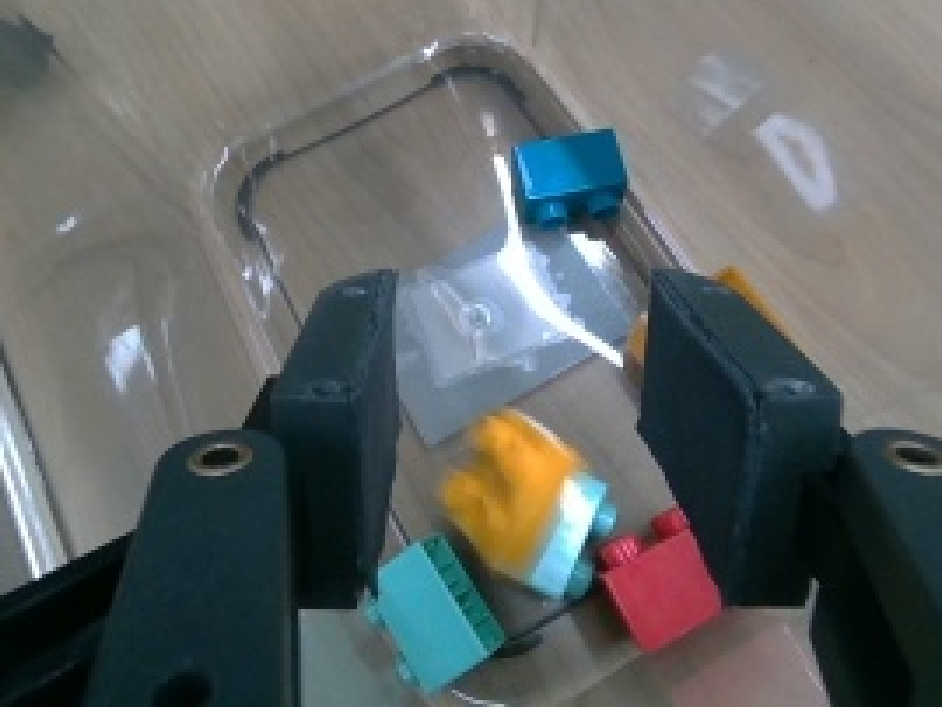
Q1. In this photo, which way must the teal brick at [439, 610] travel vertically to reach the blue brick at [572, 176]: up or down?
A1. up

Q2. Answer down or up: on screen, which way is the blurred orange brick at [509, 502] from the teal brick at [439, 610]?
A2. up

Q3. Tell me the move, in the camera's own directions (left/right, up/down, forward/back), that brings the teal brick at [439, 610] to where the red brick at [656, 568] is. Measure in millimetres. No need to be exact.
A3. right by 49 millimetres, up by 14 millimetres, back by 11 millimetres

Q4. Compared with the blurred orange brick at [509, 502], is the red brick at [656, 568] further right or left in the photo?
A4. right

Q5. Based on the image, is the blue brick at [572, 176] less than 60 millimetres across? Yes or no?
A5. yes

